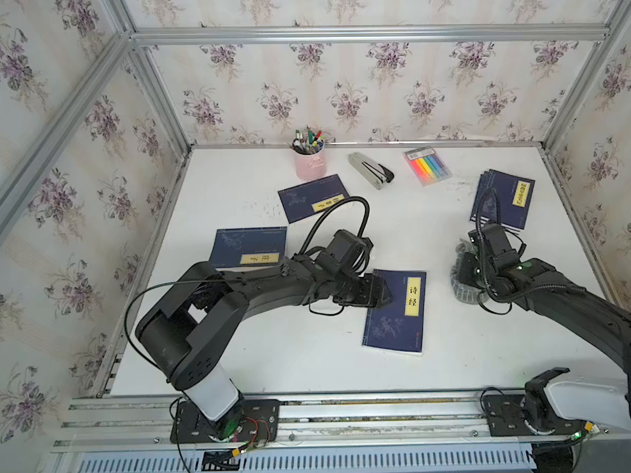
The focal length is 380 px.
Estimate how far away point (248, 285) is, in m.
0.521
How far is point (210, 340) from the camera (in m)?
0.447
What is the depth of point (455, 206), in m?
1.096
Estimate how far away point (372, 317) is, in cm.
87.5
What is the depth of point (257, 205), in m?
1.090
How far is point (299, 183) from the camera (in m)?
1.133
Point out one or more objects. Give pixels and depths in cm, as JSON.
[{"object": "blue book", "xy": [302, 201], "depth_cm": 108.6}, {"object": "grey black stapler", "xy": [377, 178], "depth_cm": 111.9}, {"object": "blue book", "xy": [237, 248], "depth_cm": 98.4}, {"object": "pink pen cup", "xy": [310, 168], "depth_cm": 108.1}, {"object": "aluminium base rail", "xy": [457, 418], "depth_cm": 76.4}]
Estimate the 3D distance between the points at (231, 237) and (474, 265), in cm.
61.4
